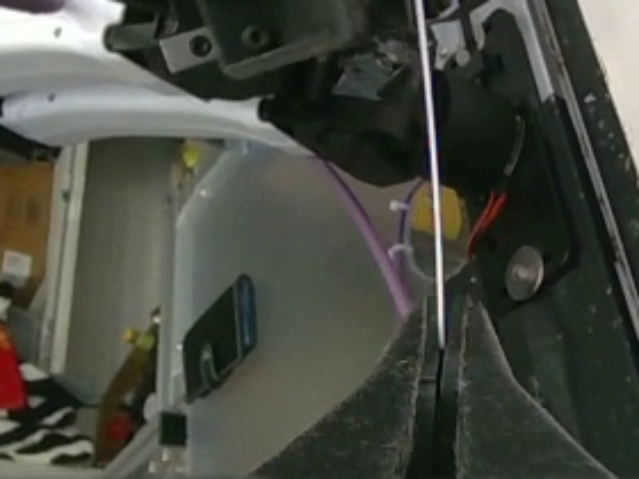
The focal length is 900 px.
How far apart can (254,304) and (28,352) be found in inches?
64.69

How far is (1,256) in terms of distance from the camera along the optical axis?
239.4 centimetres

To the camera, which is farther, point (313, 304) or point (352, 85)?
point (313, 304)

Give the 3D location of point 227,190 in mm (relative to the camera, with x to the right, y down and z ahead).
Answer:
(-89, -50, 931)

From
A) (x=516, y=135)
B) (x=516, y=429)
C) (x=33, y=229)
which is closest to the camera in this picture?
(x=516, y=429)

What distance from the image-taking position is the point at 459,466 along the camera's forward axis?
8.1 centimetres

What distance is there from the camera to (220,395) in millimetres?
816

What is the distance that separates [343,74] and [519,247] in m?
0.14

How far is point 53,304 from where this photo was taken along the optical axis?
7.717ft

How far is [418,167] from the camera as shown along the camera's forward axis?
18.65 inches

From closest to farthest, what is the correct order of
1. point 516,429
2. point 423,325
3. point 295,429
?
1. point 516,429
2. point 423,325
3. point 295,429

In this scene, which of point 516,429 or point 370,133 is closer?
point 516,429

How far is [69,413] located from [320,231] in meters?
1.57

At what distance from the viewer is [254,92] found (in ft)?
1.34

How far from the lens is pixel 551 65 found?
1.697 ft

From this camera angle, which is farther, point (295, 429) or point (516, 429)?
point (295, 429)

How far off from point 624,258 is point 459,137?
11.6cm

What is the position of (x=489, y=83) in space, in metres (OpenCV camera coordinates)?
(0.106, -0.098, 0.551)

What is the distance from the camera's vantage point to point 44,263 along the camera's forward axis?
245.0cm

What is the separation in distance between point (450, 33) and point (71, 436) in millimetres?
1751

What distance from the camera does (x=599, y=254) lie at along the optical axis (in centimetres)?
44.2

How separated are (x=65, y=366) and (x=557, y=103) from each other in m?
2.07

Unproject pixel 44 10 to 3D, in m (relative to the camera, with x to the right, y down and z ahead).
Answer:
(-0.124, -0.106, 0.435)
